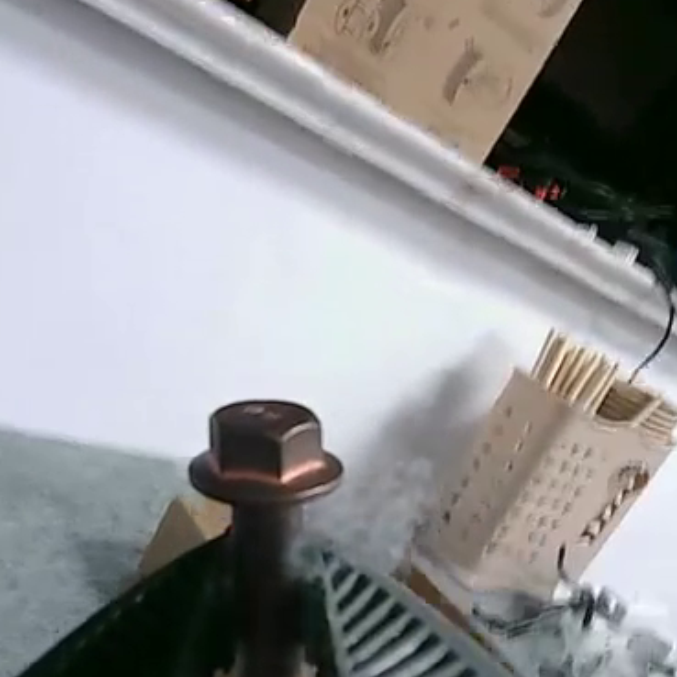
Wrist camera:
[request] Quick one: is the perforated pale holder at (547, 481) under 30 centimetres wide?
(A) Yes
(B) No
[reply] (A) Yes
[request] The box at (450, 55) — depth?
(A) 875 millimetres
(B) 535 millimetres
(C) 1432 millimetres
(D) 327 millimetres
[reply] (B) 535 millimetres
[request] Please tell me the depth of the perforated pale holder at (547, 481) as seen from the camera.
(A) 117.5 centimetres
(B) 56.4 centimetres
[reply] (B) 56.4 centimetres
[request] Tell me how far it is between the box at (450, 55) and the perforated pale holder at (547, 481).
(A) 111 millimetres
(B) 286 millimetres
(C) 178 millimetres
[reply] (B) 286 millimetres
